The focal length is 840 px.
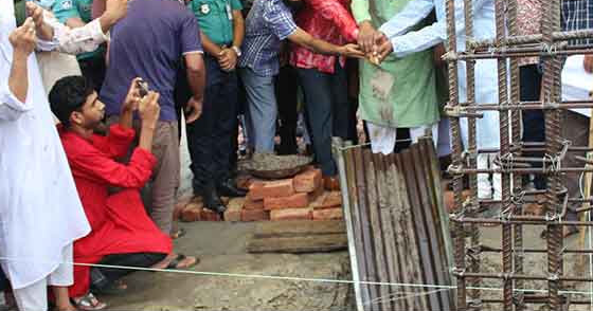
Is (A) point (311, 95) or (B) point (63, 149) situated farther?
(A) point (311, 95)

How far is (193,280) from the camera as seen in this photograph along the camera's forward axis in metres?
4.32

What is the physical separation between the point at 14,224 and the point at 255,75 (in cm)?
213

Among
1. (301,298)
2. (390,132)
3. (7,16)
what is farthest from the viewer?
(390,132)

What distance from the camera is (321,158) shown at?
17.3 feet

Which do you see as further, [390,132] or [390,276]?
[390,132]

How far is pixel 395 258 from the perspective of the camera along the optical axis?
420 cm

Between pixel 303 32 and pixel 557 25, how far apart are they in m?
2.55

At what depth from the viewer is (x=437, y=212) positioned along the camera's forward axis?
4288 millimetres

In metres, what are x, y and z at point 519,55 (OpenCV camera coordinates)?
(0.71, -0.32, 2.65)

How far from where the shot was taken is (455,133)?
112 inches

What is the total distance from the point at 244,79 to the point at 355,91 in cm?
77

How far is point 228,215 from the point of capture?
505 centimetres

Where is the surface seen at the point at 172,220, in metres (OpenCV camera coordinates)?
(-0.71, 0.37, 4.80)

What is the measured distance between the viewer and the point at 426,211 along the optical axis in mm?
4325

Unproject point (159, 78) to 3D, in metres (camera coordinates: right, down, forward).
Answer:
(-0.74, -0.42, 4.55)

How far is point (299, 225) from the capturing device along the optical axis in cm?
479

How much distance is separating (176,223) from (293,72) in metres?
1.39

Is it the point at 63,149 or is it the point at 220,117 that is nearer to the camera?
the point at 63,149

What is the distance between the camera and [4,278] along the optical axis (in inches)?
158

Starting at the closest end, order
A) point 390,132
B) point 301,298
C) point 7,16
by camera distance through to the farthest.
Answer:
point 7,16 → point 301,298 → point 390,132

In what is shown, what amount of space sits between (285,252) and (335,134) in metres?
1.10

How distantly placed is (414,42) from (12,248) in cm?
237
